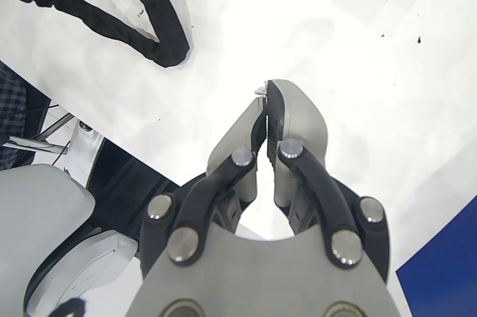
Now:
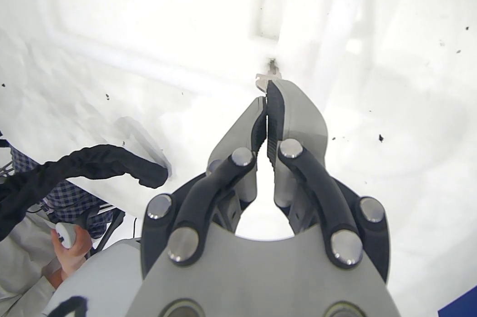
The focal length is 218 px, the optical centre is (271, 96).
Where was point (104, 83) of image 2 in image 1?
out of view
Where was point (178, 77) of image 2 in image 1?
out of view
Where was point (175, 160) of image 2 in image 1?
[202, 40]
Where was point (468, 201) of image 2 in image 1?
[462, 112]
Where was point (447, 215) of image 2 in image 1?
[445, 126]
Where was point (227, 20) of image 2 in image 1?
out of view
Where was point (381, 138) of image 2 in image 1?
[416, 40]
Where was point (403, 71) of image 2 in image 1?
out of view
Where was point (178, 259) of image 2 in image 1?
on the gripper
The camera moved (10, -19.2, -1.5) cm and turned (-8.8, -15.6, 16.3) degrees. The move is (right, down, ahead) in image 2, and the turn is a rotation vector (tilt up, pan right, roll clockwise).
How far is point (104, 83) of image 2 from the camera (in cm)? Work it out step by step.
Same point in image 1: out of view, so can't triangulate
Depth by eye: about 28.5 cm
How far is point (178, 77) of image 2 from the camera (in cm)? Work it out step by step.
Same point in image 1: out of view, so can't triangulate
Depth by eye: about 18.8 cm
